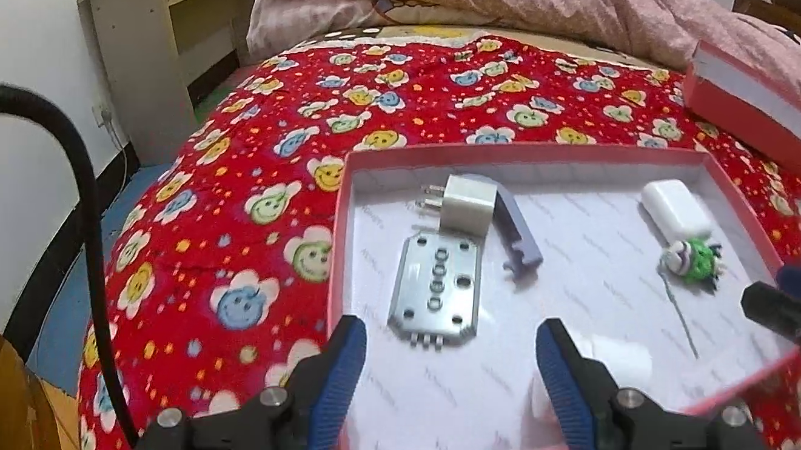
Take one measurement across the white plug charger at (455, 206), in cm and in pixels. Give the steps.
Physical size ~ 3.2 cm
Endpoints: (451, 231), (462, 176)
Size in the image = sqrt((462 - 451)**2 + (231 - 176)**2) = 56 px
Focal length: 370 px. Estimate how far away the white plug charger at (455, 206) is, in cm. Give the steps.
Depth = focal length * physical size / size in the image = 370 * 3.2 / 56 = 21.1 cm
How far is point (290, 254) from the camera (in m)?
0.197
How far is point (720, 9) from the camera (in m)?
0.568
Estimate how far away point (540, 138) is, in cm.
28.9
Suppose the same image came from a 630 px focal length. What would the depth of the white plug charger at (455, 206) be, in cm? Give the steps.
Depth = focal length * physical size / size in the image = 630 * 3.2 / 56 = 36.0 cm
